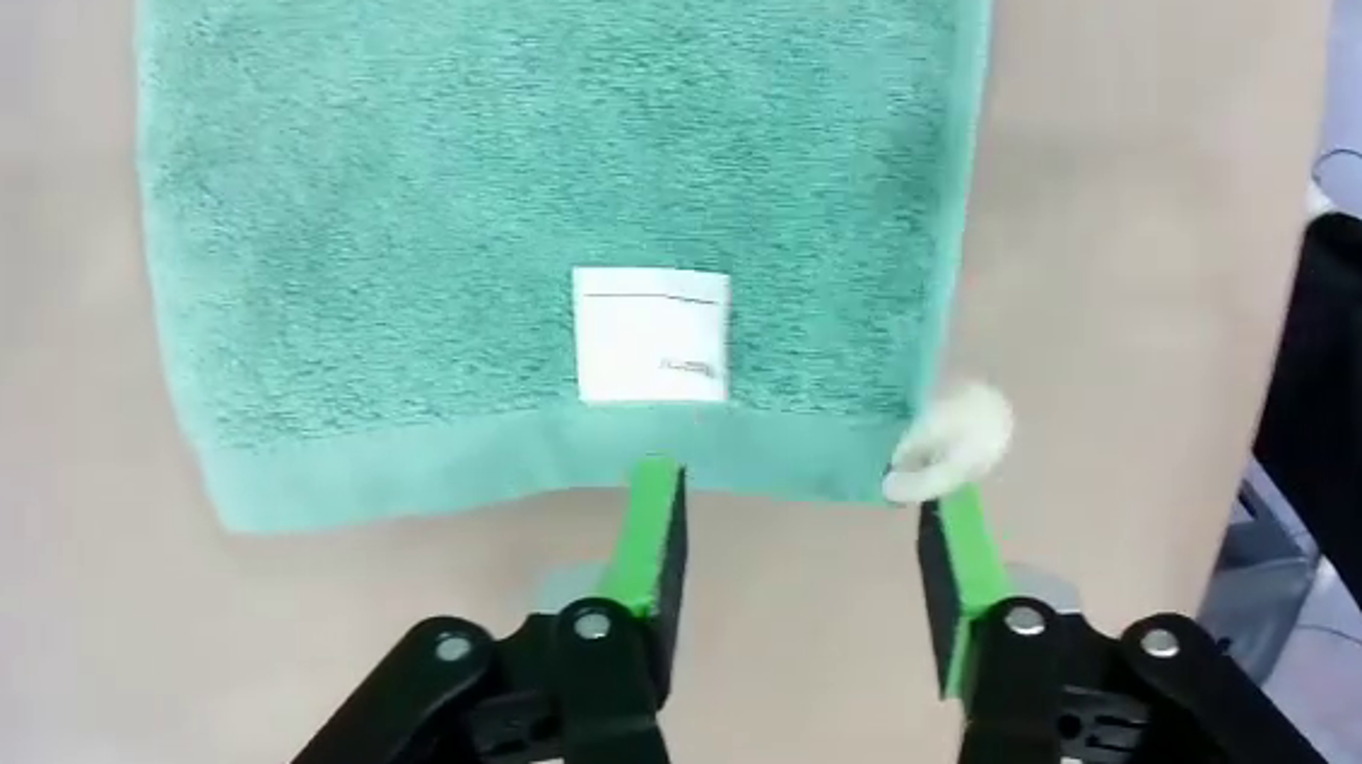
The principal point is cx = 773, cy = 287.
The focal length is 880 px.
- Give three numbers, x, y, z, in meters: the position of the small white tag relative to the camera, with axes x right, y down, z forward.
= (-0.026, 0.009, 0.184)
